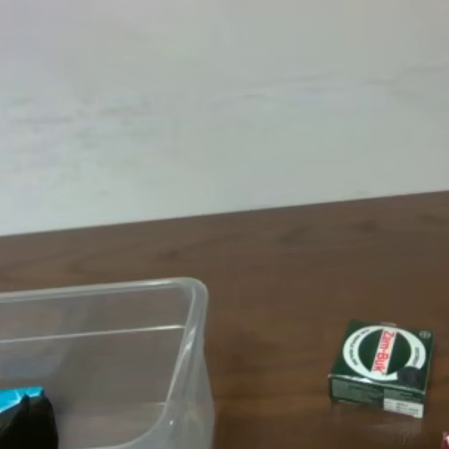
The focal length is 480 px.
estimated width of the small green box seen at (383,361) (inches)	2.4
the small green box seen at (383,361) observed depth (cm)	32.1
